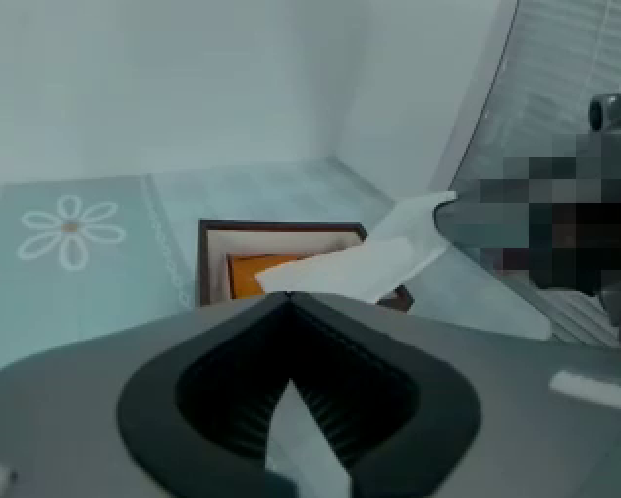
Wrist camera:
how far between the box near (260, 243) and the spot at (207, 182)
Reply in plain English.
Estimated: 259mm.
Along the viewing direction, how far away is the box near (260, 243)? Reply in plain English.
I'd say 345mm.
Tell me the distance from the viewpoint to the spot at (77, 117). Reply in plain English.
It's about 356mm away.
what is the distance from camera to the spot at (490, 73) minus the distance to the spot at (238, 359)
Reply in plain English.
348mm farther.
